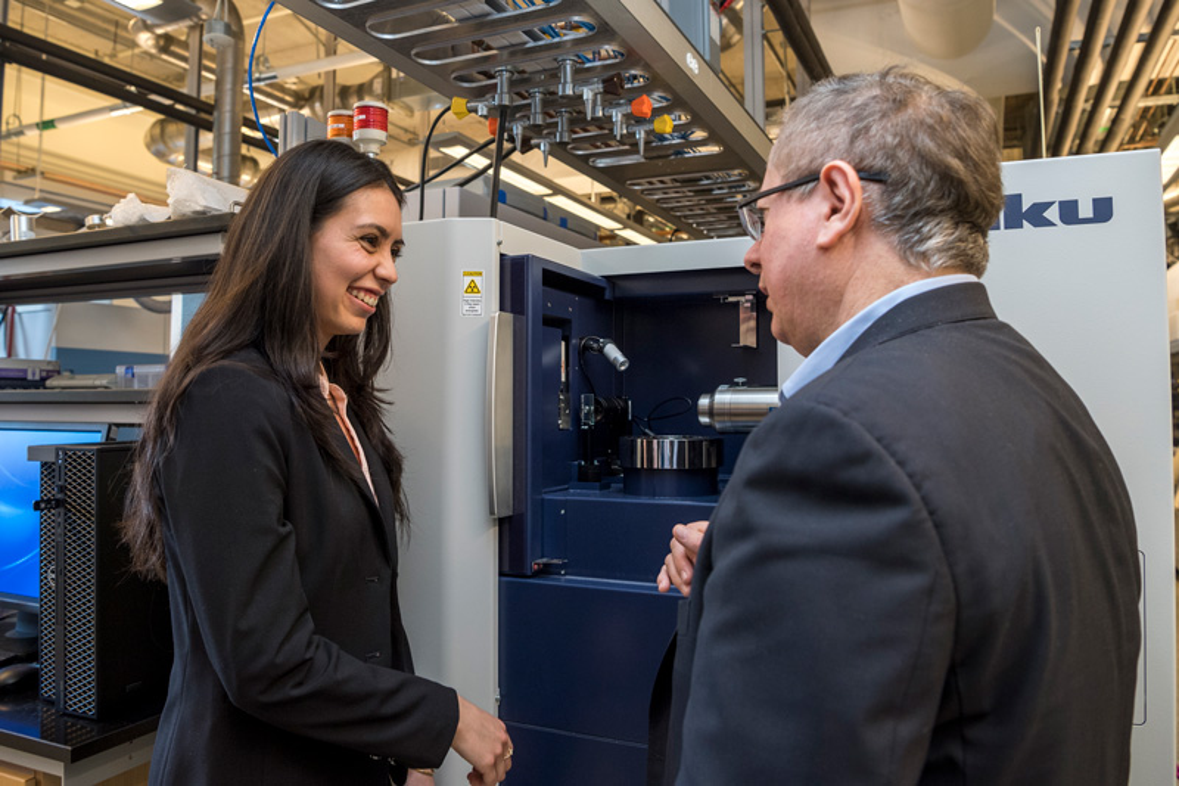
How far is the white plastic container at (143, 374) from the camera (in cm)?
165.0
